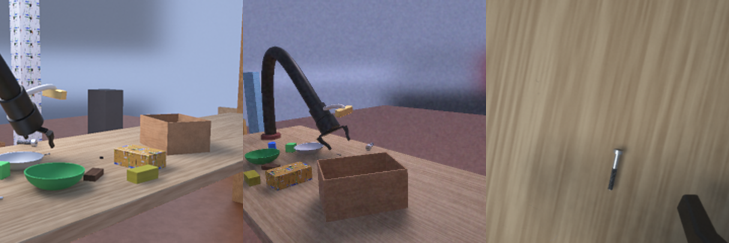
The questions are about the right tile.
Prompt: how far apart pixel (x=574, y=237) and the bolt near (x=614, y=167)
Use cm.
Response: Estimated: 4.8 cm.

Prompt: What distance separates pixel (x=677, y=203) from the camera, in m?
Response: 0.149 m, roughly.

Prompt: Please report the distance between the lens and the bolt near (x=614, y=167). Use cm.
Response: I'd say 14.4 cm.

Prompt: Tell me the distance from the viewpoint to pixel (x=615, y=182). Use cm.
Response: Pixel (x=615, y=182) sits about 14.9 cm away.

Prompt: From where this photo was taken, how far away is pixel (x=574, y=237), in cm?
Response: Roughly 15.1 cm.

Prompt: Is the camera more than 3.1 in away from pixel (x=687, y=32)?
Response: yep

